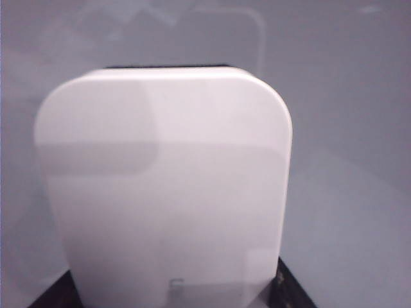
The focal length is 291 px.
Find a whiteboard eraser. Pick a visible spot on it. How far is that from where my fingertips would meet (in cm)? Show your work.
Where the fingertips would meet: pixel (181, 266), depth ≈ 9.6 cm
Whiteboard eraser: pixel (164, 186), depth ≈ 7.6 cm
Ahead = object depth − fingertip depth = 7.6 − 9.6 = -2.0 cm
Right of the fingertips ≈ -0.3 cm
Down from the fingertips ≈ -2.9 cm
Total distance = √(ahead² + right² + down²) = √((-2.0)² + (-0.3)² + (-2.9)²) = 3.5 cm
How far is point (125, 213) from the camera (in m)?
0.078
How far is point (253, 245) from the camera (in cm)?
8.5
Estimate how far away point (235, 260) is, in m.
0.087
